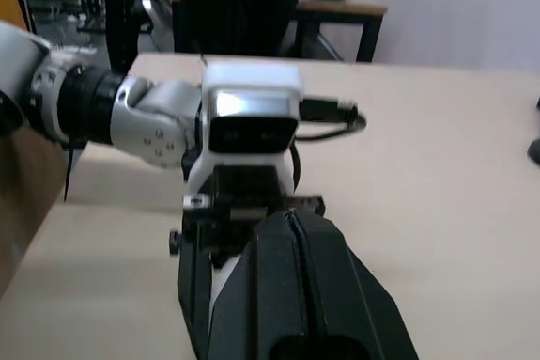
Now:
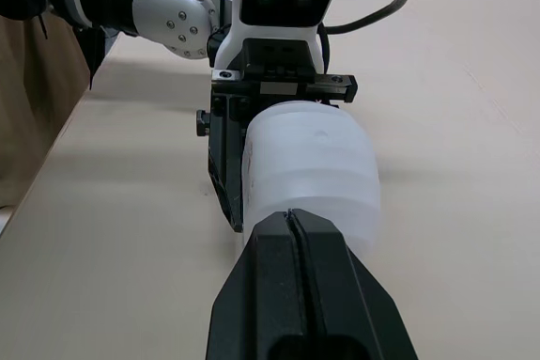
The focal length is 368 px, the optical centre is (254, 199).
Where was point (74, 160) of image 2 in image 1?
[44, 275]
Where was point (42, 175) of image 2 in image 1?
[9, 294]
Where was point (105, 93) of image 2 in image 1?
[79, 196]
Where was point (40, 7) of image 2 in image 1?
[17, 124]
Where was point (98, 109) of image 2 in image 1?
[71, 214]
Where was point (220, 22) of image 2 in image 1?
[195, 139]
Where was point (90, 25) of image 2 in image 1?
[66, 141]
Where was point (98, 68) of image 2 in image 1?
[72, 171]
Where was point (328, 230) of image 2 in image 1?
on the gripper
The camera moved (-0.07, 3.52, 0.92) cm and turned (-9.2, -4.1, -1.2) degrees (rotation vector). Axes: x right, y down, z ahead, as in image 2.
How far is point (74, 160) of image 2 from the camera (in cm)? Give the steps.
Same point in image 1: (44, 275)
Lens distortion: small
Corrected for the turn = (44, 275) rotated by (9.2, 4.1, 1.2) degrees = (80, 209)
Shift in y = 209 - 160 = 49 px
Pixels from centre = 209 - 199 = 10 px
Depth = (focal length * move down - pixels from centre * move ahead) / shift = (368 * 3.52 - 10 * 0.92) / 49 = (1295.36 - 9.2) / 49 = 1286.16 / 49 = 26.2 cm
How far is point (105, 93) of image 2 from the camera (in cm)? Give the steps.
Same point in image 1: (79, 196)
Lens distortion: small
Corrected for the turn = (79, 196) rotated by (9.2, 4.1, 1.2) degrees = (109, 134)
Shift in y = 134 - 93 = 41 px
Pixels from centre = 134 - 199 = -65 px
Depth = (focal length * move down - pixels from centre * move ahead) / shift = (368 * 3.52 - (-65) * 0.92) / 41 = (1295.36 - (-59.8)) / 41 = 1355.16 / 41 = 33.1 cm
